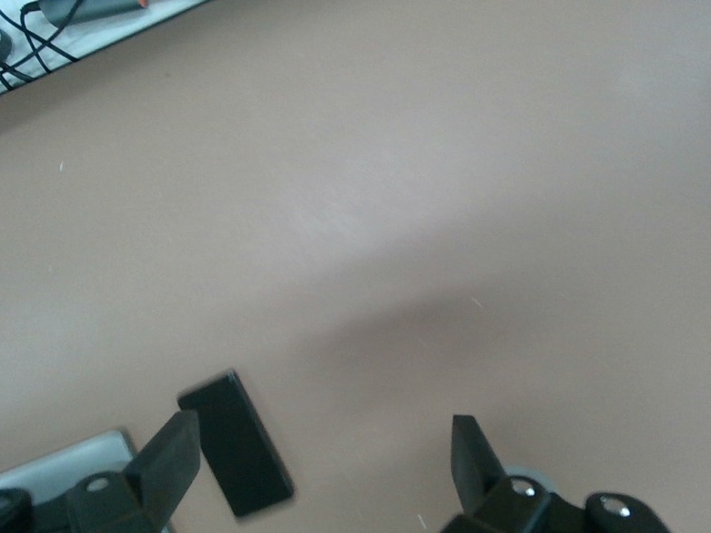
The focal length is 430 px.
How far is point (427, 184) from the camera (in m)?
0.438
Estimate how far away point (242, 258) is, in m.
0.455
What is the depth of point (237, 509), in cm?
47.5
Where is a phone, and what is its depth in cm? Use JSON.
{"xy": [236, 444], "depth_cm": 46.8}
